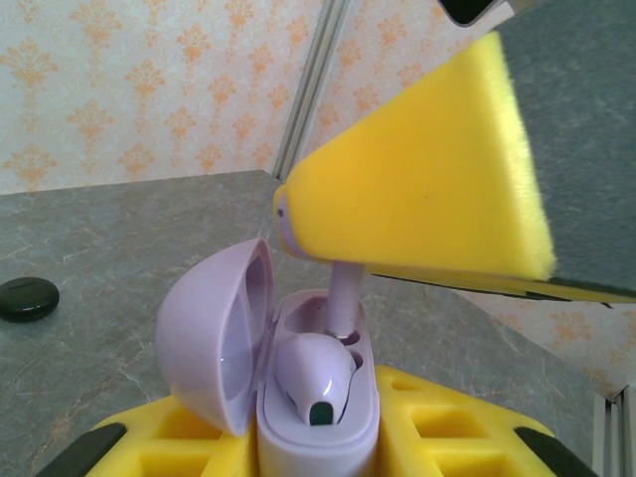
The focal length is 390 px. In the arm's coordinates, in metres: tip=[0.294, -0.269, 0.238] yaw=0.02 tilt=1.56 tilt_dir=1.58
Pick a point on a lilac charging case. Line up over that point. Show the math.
Lilac charging case: at (320, 442)
Going straight down, the gripper lands at: (318, 384)
Error right in the picture ≈ -0.007 m
Error up in the picture ≈ -0.031 m
Picture right, in the arm's axes = (cos(yaw), sin(yaw)) = (cos(0.02), sin(0.02)) = (1.000, 0.020)
Picture up, in the arm's axes = (-sin(yaw), cos(yaw)) = (-0.020, 1.000)
Move = error right × picture right + error up × picture up = -0.007 × (1.000, 0.020) + (-0.031) × (-0.020, 1.000) = (-0.006, -0.031) m
Goal = tip + move = (0.294, -0.269) + (-0.006, -0.031) = (0.288, -0.300) m
Length of the move = √((-0.006)² + (-0.031)²) = 0.032 m
Lined up before the move (within 0.02 m)? 0.032 ≥ 0.02, so no
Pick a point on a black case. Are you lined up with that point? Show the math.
Black case: at (25, 297)
Going straight down, the gripper lands at: (318, 384)
Error right in the picture ≈ -0.204 m
Error up in the picture ≈ 0.213 m
Picture right, in the arm's axes = (cos(yaw), sin(yaw)) = (cos(0.02), sin(0.02)) = (1.000, 0.020)
Picture up, in the arm's axes = (-sin(yaw), cos(yaw)) = (-0.020, 1.000)
Move = error right × picture right + error up × picture up = -0.204 × (1.000, 0.020) + 0.213 × (-0.020, 1.000) = (-0.208, 0.209) m
Goal = tip + move = (0.294, -0.269) + (-0.208, 0.209) = (0.086, -0.060) m
Length of the move = √((-0.208)² + 0.209²) = 0.295 m
Lined up (within 0.02 m)? 0.295 ≥ 0.02, so no
